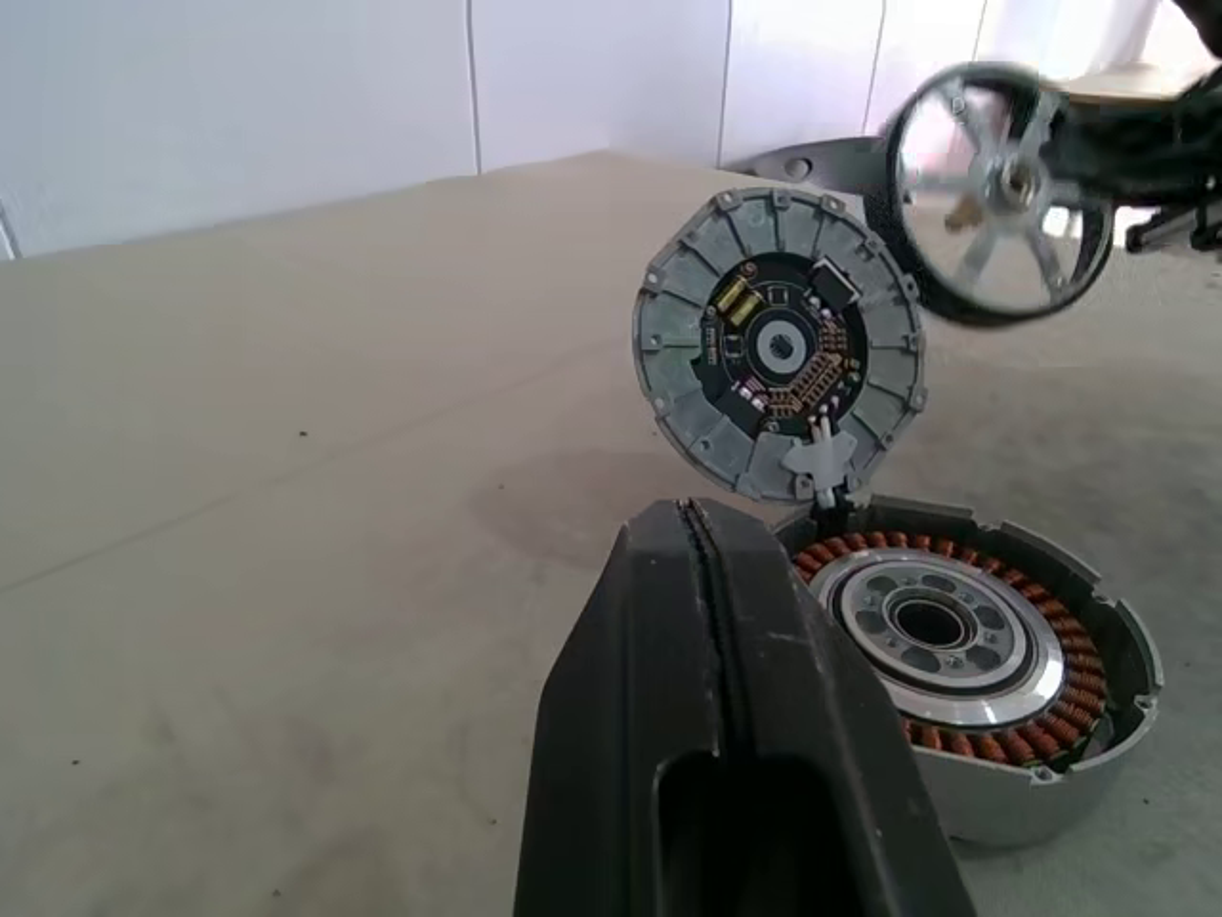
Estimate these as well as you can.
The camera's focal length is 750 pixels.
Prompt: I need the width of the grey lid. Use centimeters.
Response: 8.4

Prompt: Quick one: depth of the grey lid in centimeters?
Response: 21.1

